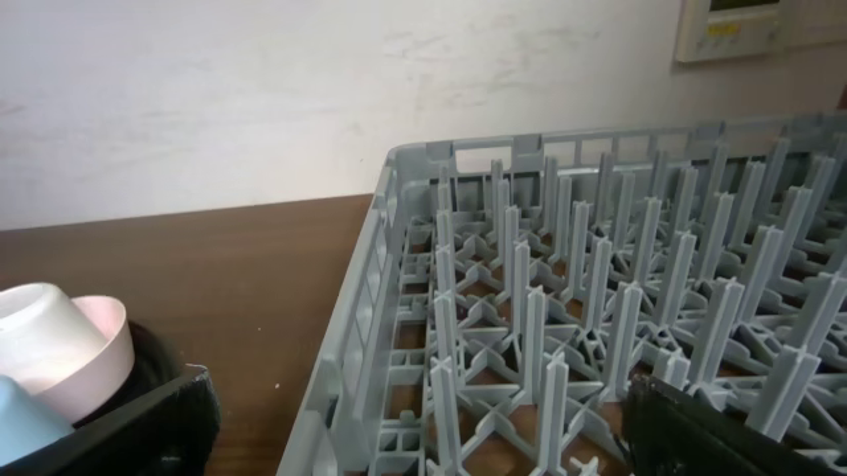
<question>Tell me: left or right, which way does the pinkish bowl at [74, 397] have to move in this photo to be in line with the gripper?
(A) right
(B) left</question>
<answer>(A)</answer>
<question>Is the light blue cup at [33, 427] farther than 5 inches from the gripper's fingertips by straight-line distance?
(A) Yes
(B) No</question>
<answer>(A)</answer>
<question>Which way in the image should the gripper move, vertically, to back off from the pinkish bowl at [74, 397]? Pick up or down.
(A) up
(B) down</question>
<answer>(A)</answer>
